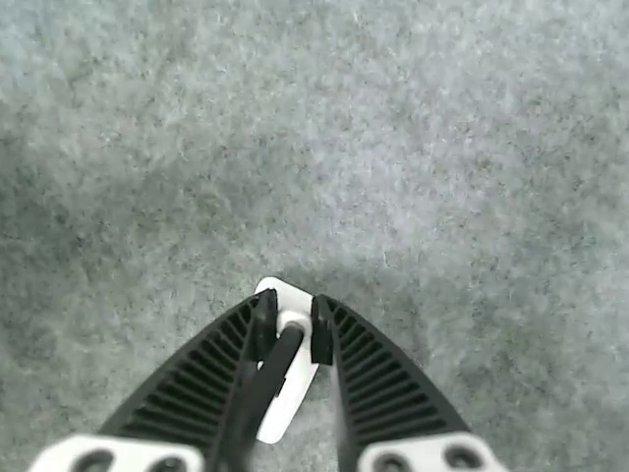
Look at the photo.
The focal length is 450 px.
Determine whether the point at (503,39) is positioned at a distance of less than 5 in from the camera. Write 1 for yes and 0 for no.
0
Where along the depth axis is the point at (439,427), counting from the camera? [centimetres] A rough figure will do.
8 cm
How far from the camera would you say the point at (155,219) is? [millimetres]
170 mm
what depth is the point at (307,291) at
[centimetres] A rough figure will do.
17 cm
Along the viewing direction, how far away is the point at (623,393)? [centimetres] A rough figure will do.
17 cm
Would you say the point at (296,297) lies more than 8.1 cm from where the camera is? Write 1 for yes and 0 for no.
1
